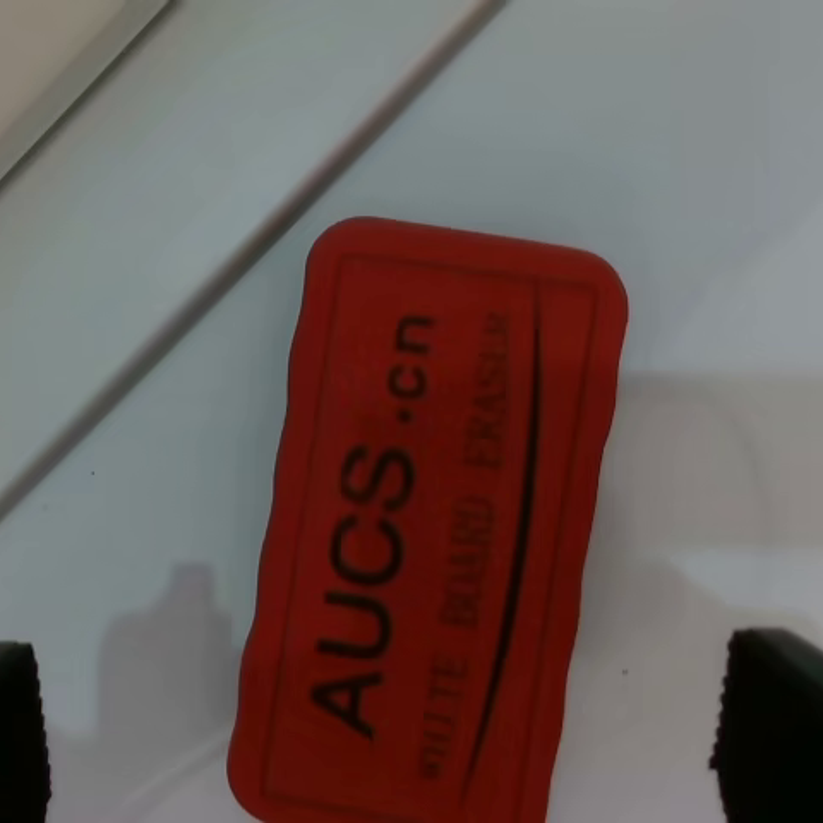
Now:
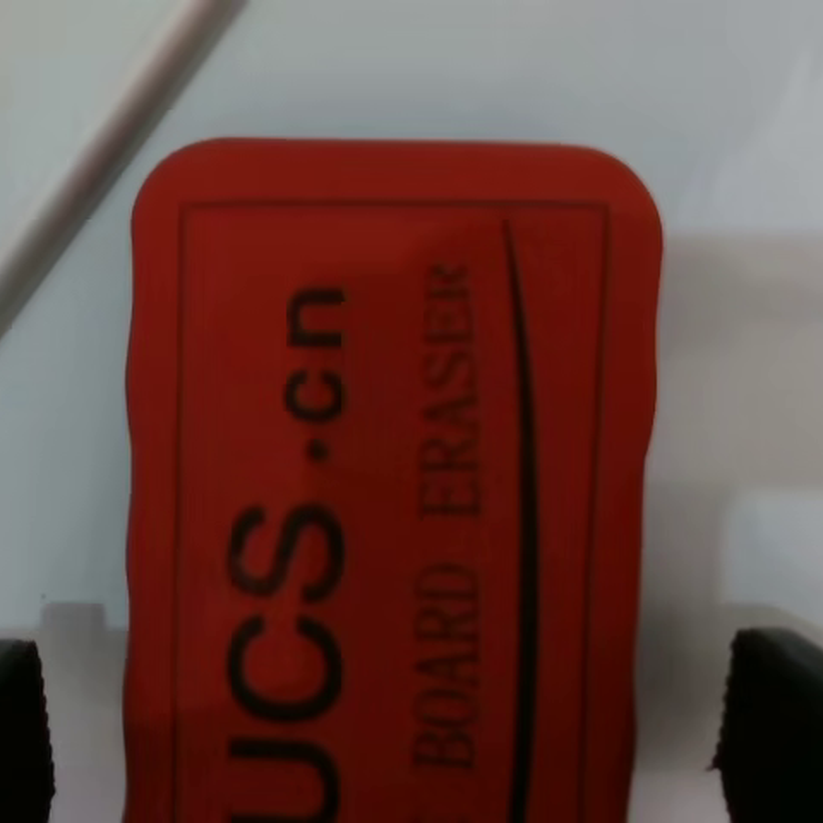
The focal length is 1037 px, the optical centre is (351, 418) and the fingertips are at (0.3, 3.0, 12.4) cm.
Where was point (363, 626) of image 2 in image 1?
[419, 530]
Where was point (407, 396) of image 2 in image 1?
[464, 389]
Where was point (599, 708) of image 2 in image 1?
[557, 599]
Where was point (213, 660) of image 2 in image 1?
[322, 541]
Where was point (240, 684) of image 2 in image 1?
[337, 558]
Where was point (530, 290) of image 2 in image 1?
[546, 334]
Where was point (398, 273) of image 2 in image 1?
[468, 314]
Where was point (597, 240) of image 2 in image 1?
[589, 308]
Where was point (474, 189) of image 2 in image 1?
[519, 268]
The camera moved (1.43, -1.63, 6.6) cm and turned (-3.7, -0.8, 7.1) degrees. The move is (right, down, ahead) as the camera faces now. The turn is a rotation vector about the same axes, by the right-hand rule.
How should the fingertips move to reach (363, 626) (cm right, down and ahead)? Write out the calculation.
In image 1: (419, 530)
Lens distortion: small
Without the rotation = (419, 530) rotated by (3.7, 0.8, -7.1) degrees = (442, 453)
Disparity in y = 453 − 626 = -173 px
Pixels from centre = 453 − 418 = 35 px
Depth = (focal length × move down − pixels from centre × move ahead) / disparity = (1037 × (-1.63) − 35 × 6.6) / (-173) = (-1690.31 − 231) / (-173) = -1921.31 / (-173) = 11.1 cm
Right of the camera = (x − centre x) × depth / focal length = (363 − 351) × 11.1 / 1037 = 0.1 cm
Down from the camera = (y − centre y) × depth / focal length = (626 − 418) × 11.1 / 1037 = 2.2 cm
From the fingertips = (right, down, depth) − fingertips = (0.1, 2.2, 11.1) − (0.3, 3.0, 12.4) = (-0.2, -0.8, -1.3) cm
Between the fingers? maybe
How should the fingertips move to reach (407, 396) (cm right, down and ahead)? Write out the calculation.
In image 1: (464, 389)
Lens distortion: small
Without the rotation = (464, 389) rotated by (3.7, 0.8, -7.1) degrees = (471, 307)
Disparity in y = 307 − 396 = -89 px
Pixels from centre = 307 − 418 = -111 px
Depth = (focal length × move down − pixels from centre × move ahead) / disparity = (1037 × (-1.63) − (-111) × 6.6) / (-89) = (-1690.31 − (-732.6)) / (-89) = -957.71 / (-89) = 10.8 cm
Right of the camera = (x − centre x) × depth / focal length = (407 − 351) × 10.8 / 1037 = 0.6 cm
Down from the camera = (y − centre y) × depth / focal length = (396 − 418) × 10.8 / 1037 = -0.2 cm
From the fingertips = (right, down, depth) − fingertips = (0.6, -0.2, 10.8) − (0.3, 3.0, 12.4) = (0.3, -3.2, -1.6) cm
Between the fingers? no
